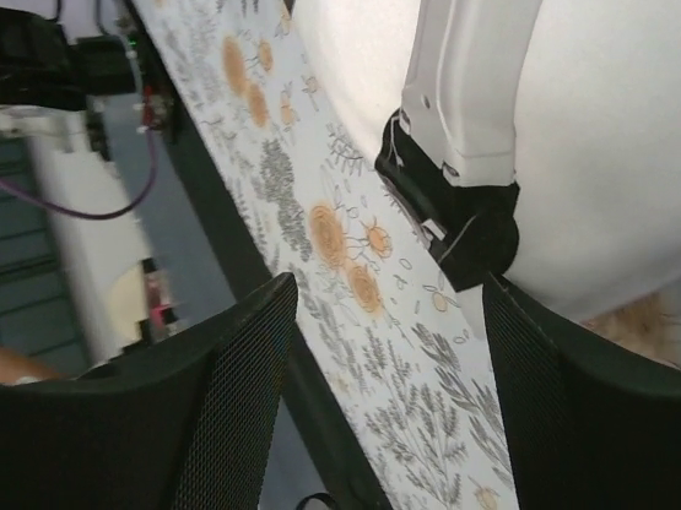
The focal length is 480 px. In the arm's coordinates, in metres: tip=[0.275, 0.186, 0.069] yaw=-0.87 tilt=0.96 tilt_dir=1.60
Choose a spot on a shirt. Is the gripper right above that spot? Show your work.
Shirt: at (638, 107)
Spot straight below the gripper: (490, 242)
Offset right in the picture ≈ 0.058 m
Offset up in the picture ≈ 0.057 m
Picture right, in the arm's axes = (cos(yaw), sin(yaw)) = (cos(-0.87), sin(-0.87)) = (0.645, -0.764)
Picture up, in the arm's axes = (-sin(yaw), cos(yaw)) = (0.764, 0.645)
Move = offset right × picture right + offset up × picture up = 0.058 × (0.645, -0.764) + 0.057 × (0.764, 0.645) = (0.081, -0.008) m
Target = tip + move = (0.275, 0.186) + (0.081, -0.008) = (0.356, 0.178) m
Length of the move = √(0.081² + (-0.008)²) = 0.081 m
Lined up (within 0.02 m)? 0.081 ≥ 0.02, so no
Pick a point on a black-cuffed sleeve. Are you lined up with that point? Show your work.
Black-cuffed sleeve: at (466, 204)
Spot straight below the gripper: (490, 242)
Offset right in the picture ≈ 0.013 m (measured parallel to the ground, though from here the point appears left of the landing spot)
Offset up in the picture ≈ 0.025 m
Picture right, in the arm's axes = (cos(yaw), sin(yaw)) = (cos(-0.87), sin(-0.87)) = (0.645, -0.764)
Picture up, in the arm's axes = (-sin(yaw), cos(yaw)) = (0.764, 0.645)
Move = offset right × picture right + offset up × picture up = 0.013 × (0.645, -0.764) + 0.025 × (0.764, 0.645) = (0.027, 0.006) m
Target = tip + move = (0.275, 0.186) + (0.027, 0.006) = (0.302, 0.192) m
Length of the move = √(0.027² + 0.006²) = 0.028 m
Lined up (within 0.02 m)? 0.028 ≥ 0.02, so no
